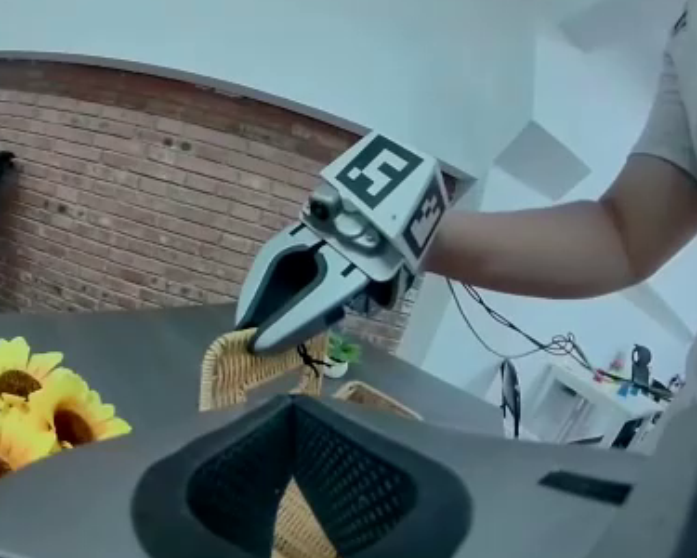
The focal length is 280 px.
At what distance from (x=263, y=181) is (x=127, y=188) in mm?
515

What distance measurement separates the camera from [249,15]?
65.9 centimetres

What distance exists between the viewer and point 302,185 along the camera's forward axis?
3.203ft

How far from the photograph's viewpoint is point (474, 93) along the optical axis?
95.1 centimetres

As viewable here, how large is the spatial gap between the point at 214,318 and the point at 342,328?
2.025 feet

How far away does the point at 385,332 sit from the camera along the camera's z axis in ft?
4.061

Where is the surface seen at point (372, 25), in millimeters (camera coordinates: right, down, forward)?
(130, -878, 781)

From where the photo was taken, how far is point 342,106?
2.714ft

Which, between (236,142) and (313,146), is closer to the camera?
(236,142)

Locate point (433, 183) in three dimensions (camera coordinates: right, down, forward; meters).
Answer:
(0.062, -0.066, 0.193)

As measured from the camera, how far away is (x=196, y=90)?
0.772 m

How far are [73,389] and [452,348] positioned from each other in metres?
1.151

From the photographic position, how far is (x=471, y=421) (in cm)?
63.3

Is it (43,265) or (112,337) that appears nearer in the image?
(112,337)

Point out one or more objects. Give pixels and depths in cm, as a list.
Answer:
- woven lid [244, 365]: 20.2 cm

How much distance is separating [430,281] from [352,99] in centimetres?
76.0

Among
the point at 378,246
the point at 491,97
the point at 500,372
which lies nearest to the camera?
the point at 378,246

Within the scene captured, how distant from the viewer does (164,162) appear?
805mm
